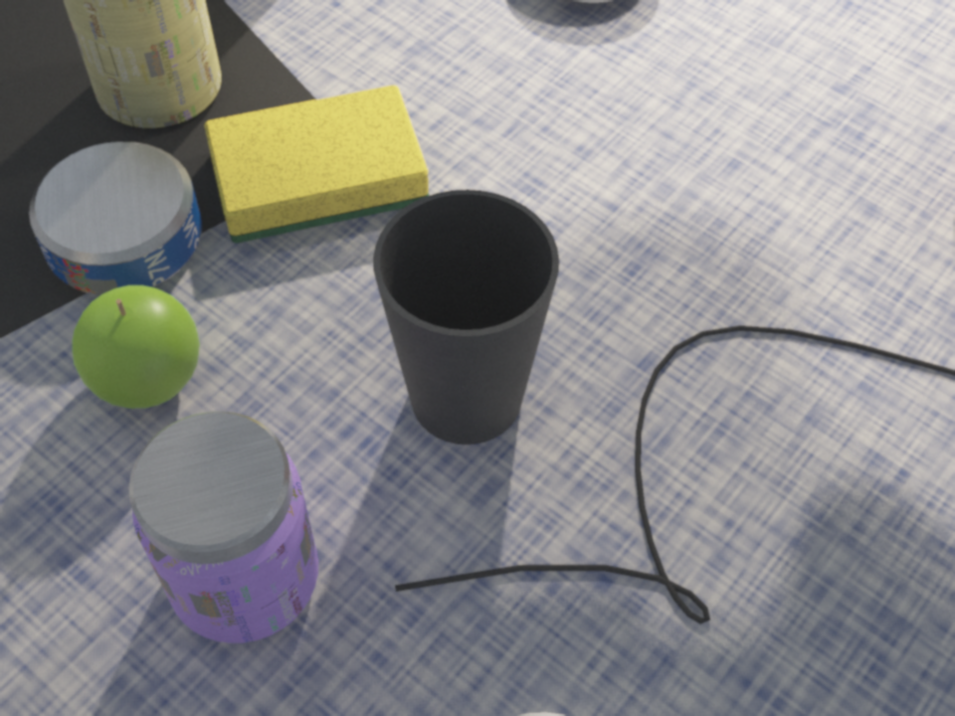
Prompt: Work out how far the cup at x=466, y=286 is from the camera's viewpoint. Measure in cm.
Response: 60.6 cm.

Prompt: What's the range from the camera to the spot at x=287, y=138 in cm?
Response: 69.3 cm.

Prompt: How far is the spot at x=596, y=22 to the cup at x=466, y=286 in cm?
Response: 26.6 cm.

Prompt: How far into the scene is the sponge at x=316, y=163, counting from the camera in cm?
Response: 68.3 cm.

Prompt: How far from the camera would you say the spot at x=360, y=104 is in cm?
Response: 70.8 cm.

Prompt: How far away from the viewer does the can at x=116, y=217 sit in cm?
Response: 64.9 cm.

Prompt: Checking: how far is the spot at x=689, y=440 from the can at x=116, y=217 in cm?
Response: 31.5 cm.

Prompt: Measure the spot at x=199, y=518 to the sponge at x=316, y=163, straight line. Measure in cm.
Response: 26.0 cm.

